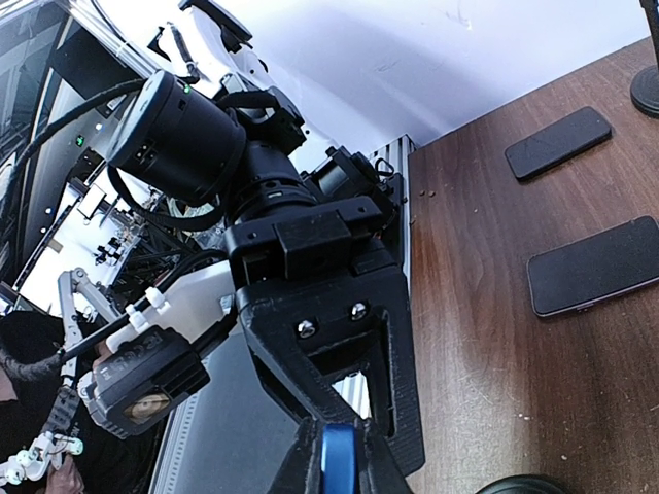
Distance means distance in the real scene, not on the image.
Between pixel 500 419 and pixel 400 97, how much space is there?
539mm

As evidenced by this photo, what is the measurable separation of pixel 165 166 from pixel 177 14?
29.4 centimetres

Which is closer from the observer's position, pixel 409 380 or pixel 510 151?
pixel 409 380

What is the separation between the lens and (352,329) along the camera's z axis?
0.14 meters

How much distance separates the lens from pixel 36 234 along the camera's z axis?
311.5cm

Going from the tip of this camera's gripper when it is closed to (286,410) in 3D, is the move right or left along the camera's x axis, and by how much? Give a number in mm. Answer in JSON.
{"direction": "left", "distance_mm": 24}

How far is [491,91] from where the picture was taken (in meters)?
0.54

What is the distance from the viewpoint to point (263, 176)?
7.48 inches

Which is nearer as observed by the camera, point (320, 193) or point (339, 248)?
point (339, 248)

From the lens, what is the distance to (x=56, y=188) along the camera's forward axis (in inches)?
127.78

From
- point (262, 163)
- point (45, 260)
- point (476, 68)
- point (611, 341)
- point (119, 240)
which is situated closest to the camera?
point (262, 163)

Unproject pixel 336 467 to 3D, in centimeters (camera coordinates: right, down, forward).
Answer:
(0.0, 5.1, 6.9)

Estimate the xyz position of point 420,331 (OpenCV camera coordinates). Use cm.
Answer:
(9.7, 9.9, 37.9)

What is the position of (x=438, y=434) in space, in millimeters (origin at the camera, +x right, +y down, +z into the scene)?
(99, 181, 290)

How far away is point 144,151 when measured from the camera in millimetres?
143

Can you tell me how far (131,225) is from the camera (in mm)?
3035

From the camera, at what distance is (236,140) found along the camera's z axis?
17.5 centimetres

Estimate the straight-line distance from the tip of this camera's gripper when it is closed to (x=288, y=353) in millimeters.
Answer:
35

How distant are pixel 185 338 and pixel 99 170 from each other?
3858 mm

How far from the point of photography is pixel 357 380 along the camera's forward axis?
15.60 inches

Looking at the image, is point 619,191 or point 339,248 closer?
point 339,248

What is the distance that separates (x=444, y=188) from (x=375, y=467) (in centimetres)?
47.2

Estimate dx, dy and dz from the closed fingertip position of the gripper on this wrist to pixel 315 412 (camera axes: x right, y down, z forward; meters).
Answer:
(-0.008, 0.003, 0.019)

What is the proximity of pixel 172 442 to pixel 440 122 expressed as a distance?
0.83 meters

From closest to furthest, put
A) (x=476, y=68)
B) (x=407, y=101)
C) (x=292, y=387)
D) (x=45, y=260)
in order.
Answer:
(x=292, y=387), (x=476, y=68), (x=407, y=101), (x=45, y=260)

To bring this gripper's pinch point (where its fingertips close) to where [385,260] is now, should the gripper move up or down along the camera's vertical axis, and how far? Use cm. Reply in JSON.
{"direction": "up", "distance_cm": 4.8}

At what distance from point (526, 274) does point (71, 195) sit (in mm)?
3742
